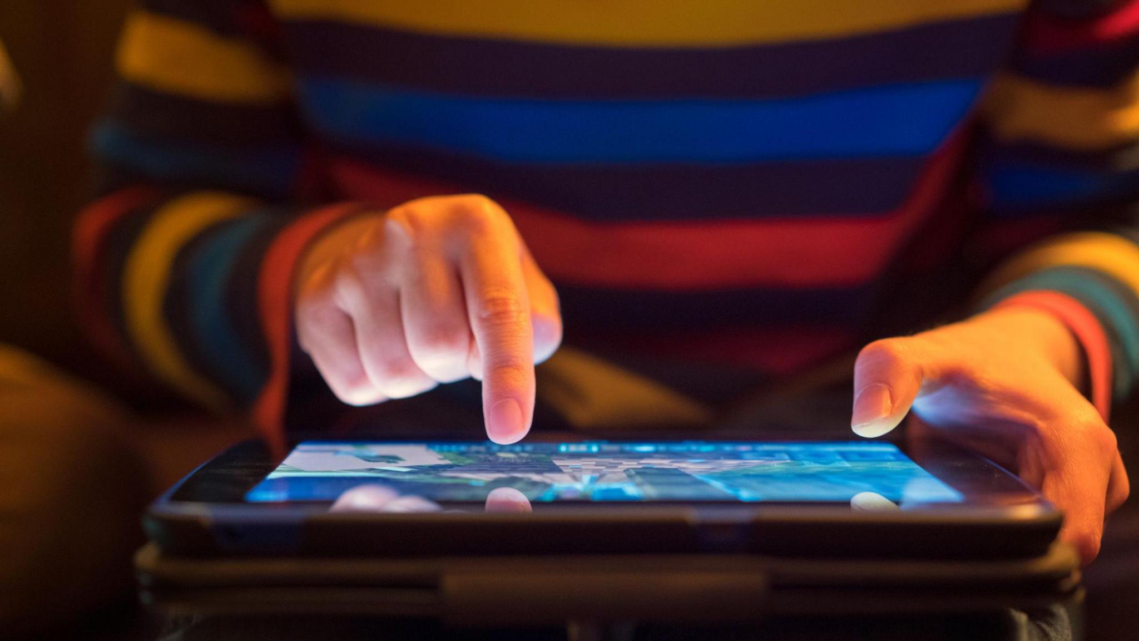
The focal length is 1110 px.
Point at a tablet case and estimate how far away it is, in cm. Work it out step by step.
Position in the image: (600, 584)
Edge pixels: (143, 584), (1079, 584)
Apparent size = 1079 - 143 = 936 px
Physical size ≈ 22.5 cm
Distance = focal length · physical size / apparent size = 1110 · 22.5 / 936 = 26.7 cm
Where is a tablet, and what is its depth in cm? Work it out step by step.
Position in the image: (604, 497)
Edge pixels: (159, 504), (1048, 504)
Apparent size = 1048 - 159 = 889 px
Physical size ≈ 22.8 cm
Distance = focal length · physical size / apparent size = 1110 · 22.8 / 889 = 28.5 cm
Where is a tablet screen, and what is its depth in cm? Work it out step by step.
Position in the image: (604, 474)
Edge pixels: (262, 481), (962, 497)
Apparent size = √((962 - 262)² + (497 - 481)²) = 700 px
Physical size ≈ 20.9 cm
Distance = focal length · physical size / apparent size = 1110 · 20.9 / 700 = 33.1 cm
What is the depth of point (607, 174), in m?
0.484
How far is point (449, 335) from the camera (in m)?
0.350
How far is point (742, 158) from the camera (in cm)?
48.0
